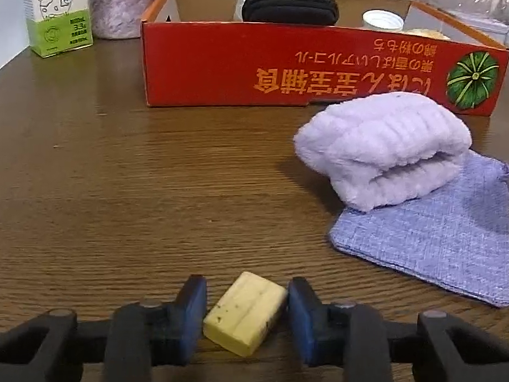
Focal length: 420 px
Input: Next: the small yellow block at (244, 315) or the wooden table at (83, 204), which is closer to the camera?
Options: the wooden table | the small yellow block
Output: the small yellow block
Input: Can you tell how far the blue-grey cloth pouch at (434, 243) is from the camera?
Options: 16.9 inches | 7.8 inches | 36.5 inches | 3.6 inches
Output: 7.8 inches
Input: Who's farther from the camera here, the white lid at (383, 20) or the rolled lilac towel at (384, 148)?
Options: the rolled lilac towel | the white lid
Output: the white lid
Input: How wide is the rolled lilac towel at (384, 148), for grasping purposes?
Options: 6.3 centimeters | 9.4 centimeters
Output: 6.3 centimeters
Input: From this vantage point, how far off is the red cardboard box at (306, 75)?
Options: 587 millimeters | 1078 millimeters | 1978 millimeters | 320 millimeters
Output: 320 millimeters
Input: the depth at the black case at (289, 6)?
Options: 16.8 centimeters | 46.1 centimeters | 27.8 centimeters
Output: 27.8 centimeters
